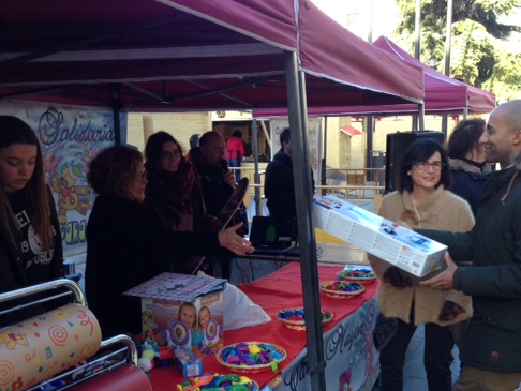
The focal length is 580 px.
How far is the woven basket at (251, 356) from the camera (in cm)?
232.7
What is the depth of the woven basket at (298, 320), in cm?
302.7
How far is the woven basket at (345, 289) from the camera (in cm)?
366.1
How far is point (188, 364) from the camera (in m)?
2.336
